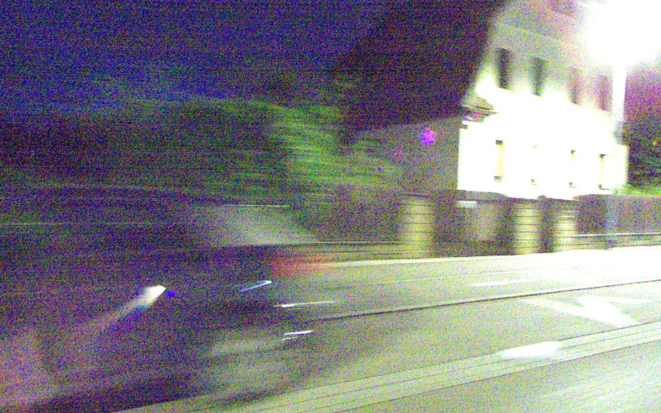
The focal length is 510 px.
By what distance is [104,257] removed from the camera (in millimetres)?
3116

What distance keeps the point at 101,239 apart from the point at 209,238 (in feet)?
2.43

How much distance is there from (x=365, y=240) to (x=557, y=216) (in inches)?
253

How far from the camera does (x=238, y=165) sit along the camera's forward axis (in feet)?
28.3

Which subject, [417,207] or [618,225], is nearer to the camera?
[417,207]

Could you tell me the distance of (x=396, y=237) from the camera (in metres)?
11.0

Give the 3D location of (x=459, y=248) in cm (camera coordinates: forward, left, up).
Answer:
(1216, -304, -95)

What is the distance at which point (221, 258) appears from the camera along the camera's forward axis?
11.6ft

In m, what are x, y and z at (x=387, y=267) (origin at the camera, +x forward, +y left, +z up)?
(9.72, -1.07, -1.11)

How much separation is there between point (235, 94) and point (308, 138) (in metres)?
1.54

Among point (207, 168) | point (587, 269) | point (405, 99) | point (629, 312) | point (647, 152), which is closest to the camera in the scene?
point (629, 312)

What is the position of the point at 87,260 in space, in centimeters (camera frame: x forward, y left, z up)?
(308, 150, -32)

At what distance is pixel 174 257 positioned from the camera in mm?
3366

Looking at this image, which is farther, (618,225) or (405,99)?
(405,99)

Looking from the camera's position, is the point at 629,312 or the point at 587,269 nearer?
the point at 629,312

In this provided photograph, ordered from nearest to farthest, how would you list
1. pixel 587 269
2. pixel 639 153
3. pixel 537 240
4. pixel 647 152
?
pixel 587 269
pixel 537 240
pixel 639 153
pixel 647 152

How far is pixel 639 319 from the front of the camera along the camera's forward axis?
6.78 m

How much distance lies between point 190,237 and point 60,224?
53.0 inches

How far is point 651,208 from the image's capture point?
54.7 ft

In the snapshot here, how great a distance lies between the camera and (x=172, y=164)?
8201 mm

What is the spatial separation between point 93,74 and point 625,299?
8.86m

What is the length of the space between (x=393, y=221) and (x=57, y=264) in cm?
842

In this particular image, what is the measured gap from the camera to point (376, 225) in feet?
35.1
